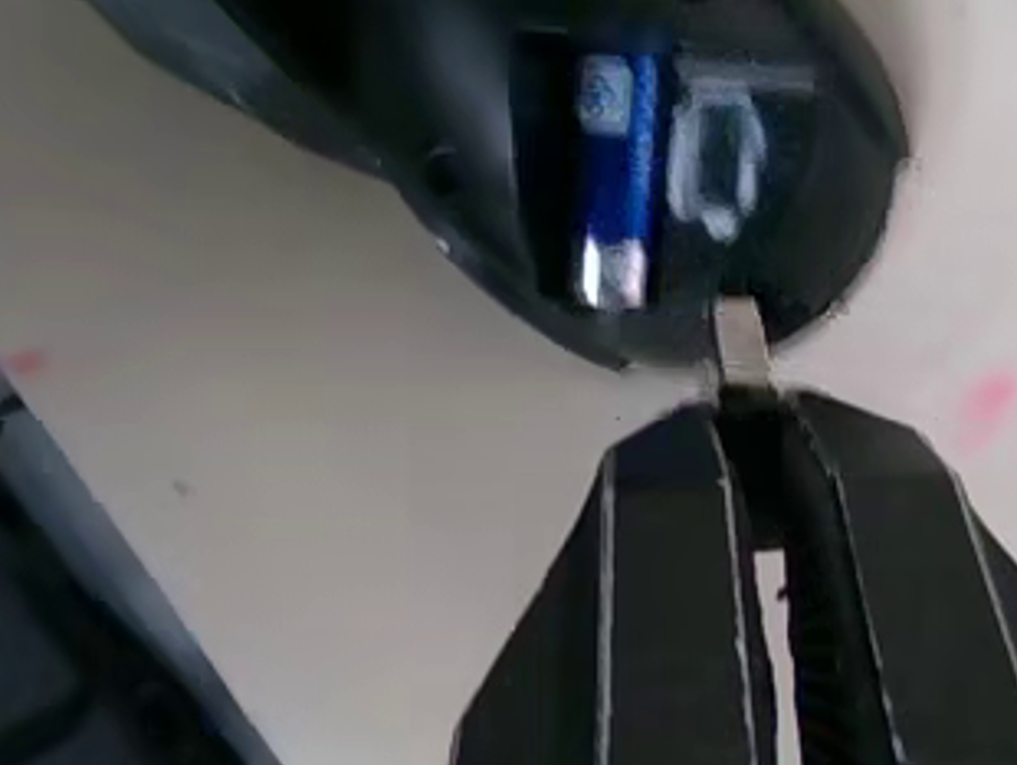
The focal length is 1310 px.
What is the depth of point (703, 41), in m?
0.154
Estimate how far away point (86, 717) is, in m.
0.392
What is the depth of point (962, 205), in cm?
17.6
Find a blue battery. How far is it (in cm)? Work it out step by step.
Pixel: (615, 87)
Endpoints: (615, 310), (619, 57)
Apparent size = √((619 − 615)² + (310 − 57)²) = 253 px
Actual size ≈ 3.2 cm
Depth = focal length × actual size ÷ apparent size = 1310 × 3.2 ÷ 253 = 16.6 cm
